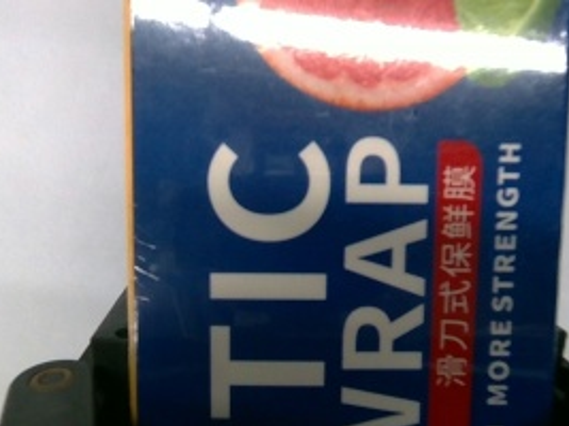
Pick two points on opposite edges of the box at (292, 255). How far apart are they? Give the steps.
Actual size ≈ 6.0 cm
Edge pixels: (131, 255), (557, 255)
Apparent size = 557 − 131 = 426 px
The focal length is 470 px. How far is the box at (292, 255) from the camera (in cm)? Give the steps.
Distance from the camera = focal length × actual size ÷ apparent size = 470 × 6.0 ÷ 426 = 6.6 cm
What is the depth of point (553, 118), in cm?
6.3
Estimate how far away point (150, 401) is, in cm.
6.8
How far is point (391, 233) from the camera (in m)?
0.07
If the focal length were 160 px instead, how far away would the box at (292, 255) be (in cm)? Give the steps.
Distance from the camera = focal length × actual size ÷ apparent size = 160 × 6.0 ÷ 426 = 2.3 cm
